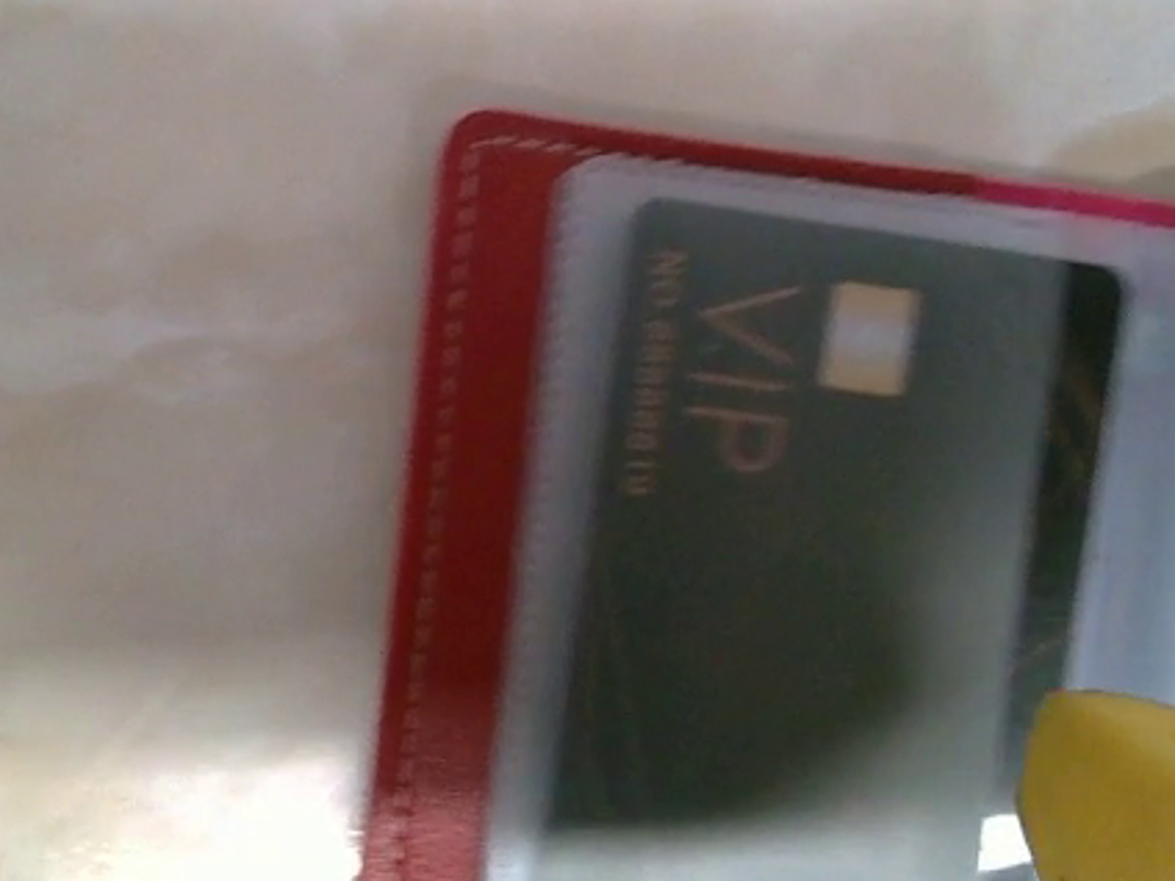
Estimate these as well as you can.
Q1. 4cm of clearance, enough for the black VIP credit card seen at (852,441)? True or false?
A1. False

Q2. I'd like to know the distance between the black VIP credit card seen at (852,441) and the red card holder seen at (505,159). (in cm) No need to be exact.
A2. 5

